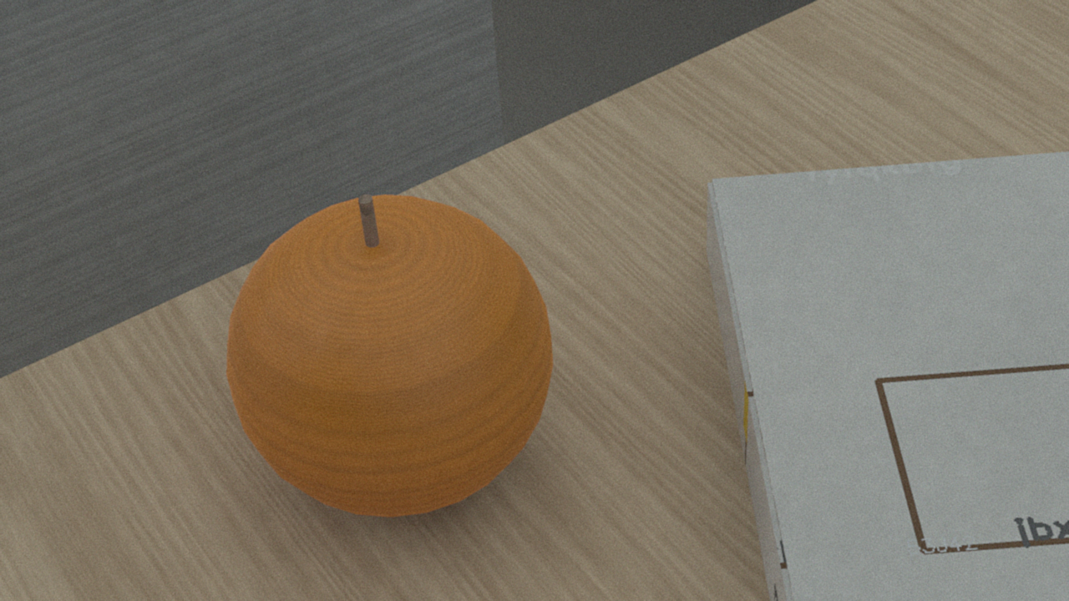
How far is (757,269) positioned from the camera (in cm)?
35.0

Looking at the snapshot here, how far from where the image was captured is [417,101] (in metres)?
0.790

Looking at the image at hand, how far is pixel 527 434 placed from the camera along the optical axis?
12.62 inches

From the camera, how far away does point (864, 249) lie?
0.352m

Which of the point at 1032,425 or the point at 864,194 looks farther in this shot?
the point at 864,194

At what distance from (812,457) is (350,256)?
9.0cm

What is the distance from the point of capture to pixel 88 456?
352 mm

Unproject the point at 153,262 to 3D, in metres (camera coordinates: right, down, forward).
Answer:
(-0.165, -0.016, 0.755)

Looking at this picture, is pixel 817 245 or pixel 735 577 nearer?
pixel 735 577

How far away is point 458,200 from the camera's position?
1.324ft

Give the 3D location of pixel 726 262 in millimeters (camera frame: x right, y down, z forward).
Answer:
(39, -8, 353)

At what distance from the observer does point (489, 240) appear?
318mm

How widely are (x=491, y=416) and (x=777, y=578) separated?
0.057 metres

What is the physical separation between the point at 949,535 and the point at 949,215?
0.084 meters

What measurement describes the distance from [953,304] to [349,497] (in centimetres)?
12.3

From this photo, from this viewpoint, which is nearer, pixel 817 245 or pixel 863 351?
pixel 863 351

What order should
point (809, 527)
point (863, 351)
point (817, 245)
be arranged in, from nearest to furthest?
1. point (809, 527)
2. point (863, 351)
3. point (817, 245)

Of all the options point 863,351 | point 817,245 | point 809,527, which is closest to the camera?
point 809,527

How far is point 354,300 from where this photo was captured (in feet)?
0.987

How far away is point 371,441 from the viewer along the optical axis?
301mm

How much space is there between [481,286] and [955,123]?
0.157 m

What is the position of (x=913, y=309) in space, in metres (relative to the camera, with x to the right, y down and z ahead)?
(0.074, 0.002, 0.339)

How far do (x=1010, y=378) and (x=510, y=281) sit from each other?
0.095 meters
